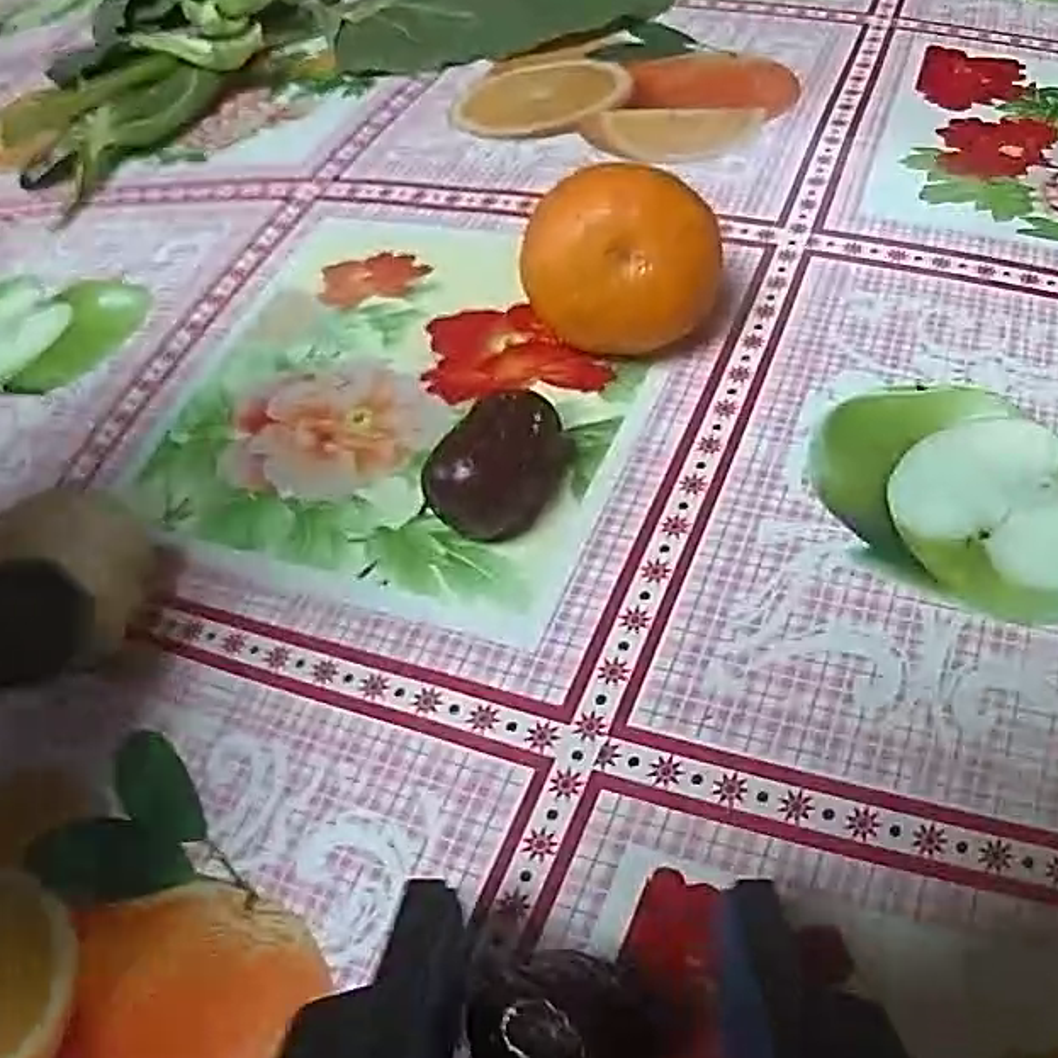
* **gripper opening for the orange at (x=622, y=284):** 3.6 cm
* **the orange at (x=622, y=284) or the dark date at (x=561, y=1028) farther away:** The orange
